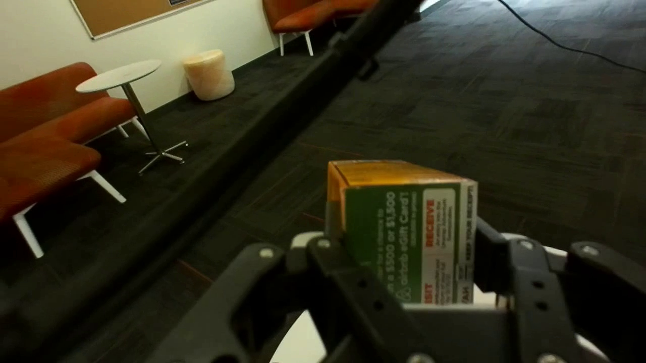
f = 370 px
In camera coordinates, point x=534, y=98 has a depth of 2.6m.
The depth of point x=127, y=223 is 2.5m.
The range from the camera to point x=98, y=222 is 2.6m.
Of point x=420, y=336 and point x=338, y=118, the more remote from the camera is point x=338, y=118.
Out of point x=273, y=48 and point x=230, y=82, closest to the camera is point x=230, y=82.
